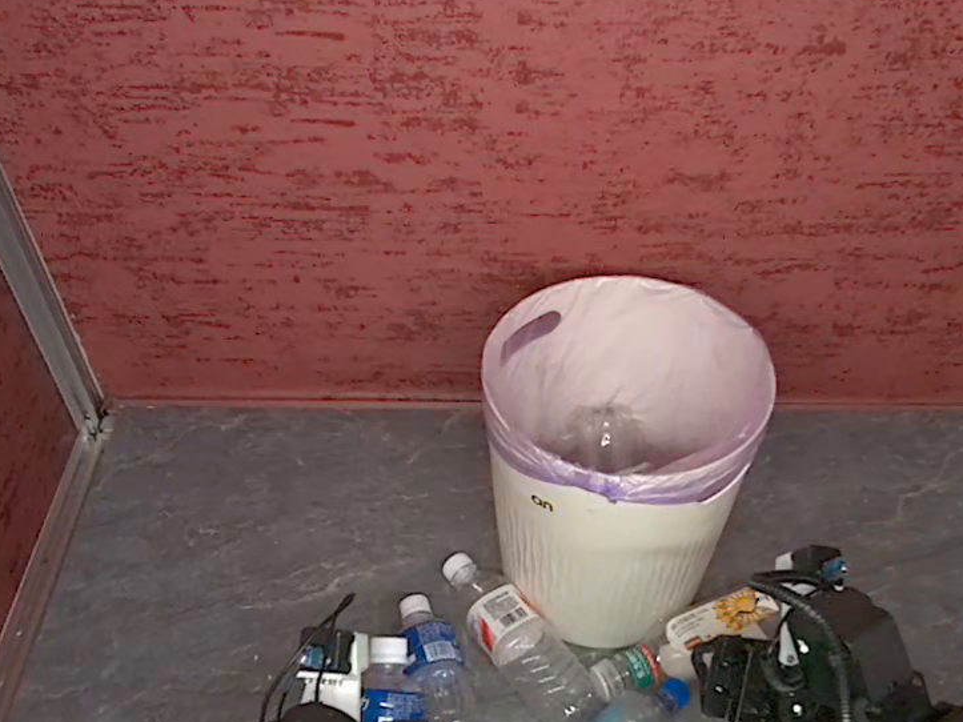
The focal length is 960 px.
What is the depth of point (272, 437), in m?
1.215
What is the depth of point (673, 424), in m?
1.035
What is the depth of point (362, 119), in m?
0.961
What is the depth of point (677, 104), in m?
0.943
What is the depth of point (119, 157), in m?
1.000
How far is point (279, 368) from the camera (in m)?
1.236
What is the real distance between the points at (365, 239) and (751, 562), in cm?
56.7
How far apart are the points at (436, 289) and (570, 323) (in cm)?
22.6
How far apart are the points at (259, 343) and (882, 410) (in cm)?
79.9
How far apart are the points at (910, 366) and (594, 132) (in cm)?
53.1
